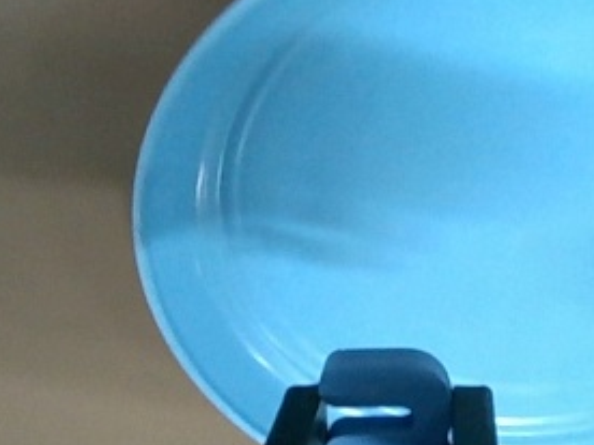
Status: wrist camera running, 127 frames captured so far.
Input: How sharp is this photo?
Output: It's fairly soft and grainy, with little fine detail.
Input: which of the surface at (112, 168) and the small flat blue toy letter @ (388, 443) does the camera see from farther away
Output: The surface at (112, 168)
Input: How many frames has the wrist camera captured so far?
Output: 127 frames
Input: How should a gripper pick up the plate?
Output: Pinch it gently by the rim and keep it level while lifting.
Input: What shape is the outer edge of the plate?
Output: Its visible outer edge is smoothly curved, like part of a circle.
